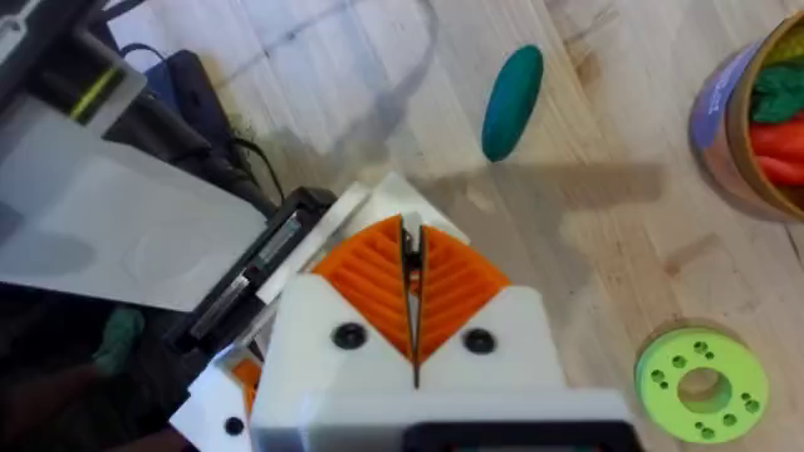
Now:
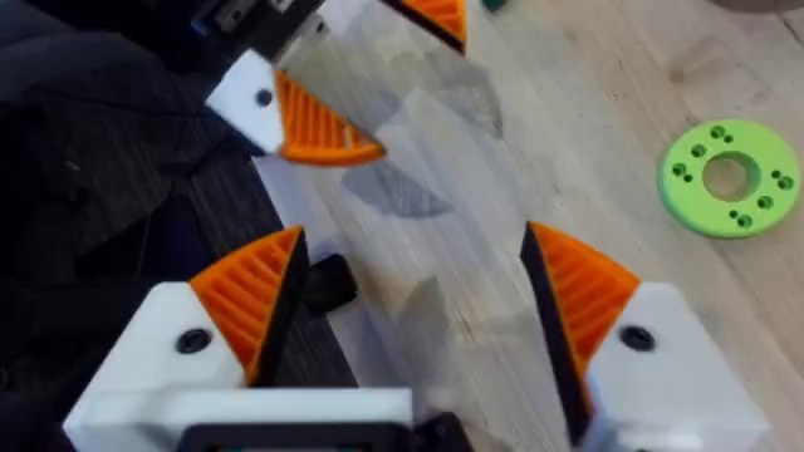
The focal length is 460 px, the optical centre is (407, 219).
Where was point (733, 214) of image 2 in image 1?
[698, 424]
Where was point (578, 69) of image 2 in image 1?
[576, 243]
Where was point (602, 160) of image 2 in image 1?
[585, 340]
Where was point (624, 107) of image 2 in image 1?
[616, 291]
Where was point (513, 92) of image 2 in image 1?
[506, 254]
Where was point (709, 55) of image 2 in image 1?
[708, 254]
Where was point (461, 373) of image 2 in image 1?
out of view
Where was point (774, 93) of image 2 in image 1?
[761, 305]
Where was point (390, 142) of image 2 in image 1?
hidden
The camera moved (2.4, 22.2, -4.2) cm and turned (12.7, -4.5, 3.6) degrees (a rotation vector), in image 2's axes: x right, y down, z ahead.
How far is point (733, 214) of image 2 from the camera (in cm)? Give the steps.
In image 1: (698, 424)
Lens distortion: small
Without the rotation = (698, 424) rotated by (-12.7, 4.5, -3.6) degrees = (817, 555)
Parallax in y = 555 - 214 = 341 px
Pixels from centre = 555 - 219 = 336 px
Depth = (focal length · move down - pixels from centre · move ahead) / parallax = (460 · 22.2 - 336 · (-4.2)) / 341 = (10212 - (-1411.2)) / 341 = 11623.2 / 341 = 34.1 cm
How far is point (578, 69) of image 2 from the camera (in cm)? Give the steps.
In image 1: (576, 243)
Lens distortion: small
Without the rotation = (576, 243) rotated by (-12.7, 4.5, -3.6) degrees = (630, 338)
Parallax in y = 338 - 69 = 269 px
Pixels from centre = 338 - 219 = 119 px
Depth = (focal length · move down - pixels from centre · move ahead) / parallax = (460 · 22.2 - 119 · (-4.2)) / 269 = (10212 - (-499.8)) / 269 = 10711.8 / 269 = 39.8 cm
